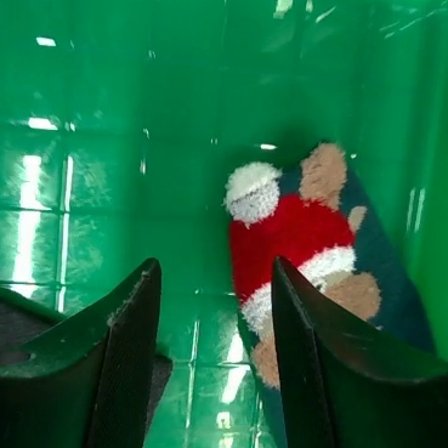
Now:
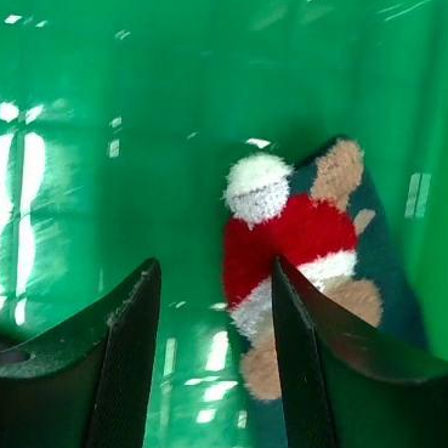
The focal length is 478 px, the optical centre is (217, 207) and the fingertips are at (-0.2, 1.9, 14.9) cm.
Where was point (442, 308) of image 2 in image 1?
[442, 299]
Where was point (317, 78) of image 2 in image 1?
[323, 88]
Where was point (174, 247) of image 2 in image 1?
[194, 241]
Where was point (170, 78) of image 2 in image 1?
[192, 91]
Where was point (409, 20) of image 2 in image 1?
[404, 35]
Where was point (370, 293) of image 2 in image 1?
[370, 284]
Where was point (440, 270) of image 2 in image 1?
[439, 261]
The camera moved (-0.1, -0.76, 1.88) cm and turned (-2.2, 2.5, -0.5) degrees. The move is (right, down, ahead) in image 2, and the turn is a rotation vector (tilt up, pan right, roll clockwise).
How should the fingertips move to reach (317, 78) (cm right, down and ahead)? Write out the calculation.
Same point in image 1: (323, 88)
Lens distortion: small
With the camera's turn undone = (323, 88) rotated by (2.2, -2.5, 0.5) degrees = (303, 70)
Shift in x = 303 - 317 = -14 px
Pixels from centre = 303 - 217 = 86 px
Depth = (focal length * move right - pixels from centre * move ahead) / shift = (478 * (-0.1) - 86 * 1.88) / (-14) = (-47.8 - 161.68) / (-14) = -209.48 / (-14) = 15.0 cm
Right of the camera = (x - centre x) * depth / focal length = (317 - 217) * 15.0 / 478 = 3.1 cm
Down from the camera = (y - centre y) * depth / focal length = (78 - 207) * 15.0 / 478 = -4.0 cm
From the fingertips = (right, down, depth) - fingertips = (3.1, -4.0, 15.0) - (-0.2, 1.9, 14.9) = (3.3, -5.9, 0.1) cm
Would the fingertips close on that exact spot? no
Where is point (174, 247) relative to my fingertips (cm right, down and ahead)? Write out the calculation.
Same point in image 1: (194, 241)
Lens distortion: small
With the camera's turn undone = (194, 241) rotated by (2.2, -2.5, 0.5) degrees = (173, 222)
Shift in y = 222 - 247 = -25 px
Pixels from centre = 222 - 207 = 15 px
Depth = (focal length * move down - pixels from centre * move ahead) / shift = (478 * (-0.76) - 15 * 1.88) / (-25) = (-363.28 - 28.2) / (-25) = -391.48 / (-25) = 15.7 cm
Right of the camera = (x - centre x) * depth / focal length = (174 - 217) * 15.7 / 478 = -1.4 cm
Down from the camera = (y - centre y) * depth / focal length = (247 - 207) * 15.7 / 478 = 1.3 cm
From the fingertips = (right, down, depth) - fingertips = (-1.4, 1.3, 15.7) - (-0.2, 1.9, 14.9) = (-1.2, -0.6, 0.8) cm
Would the fingertips close on that exact spot? maybe
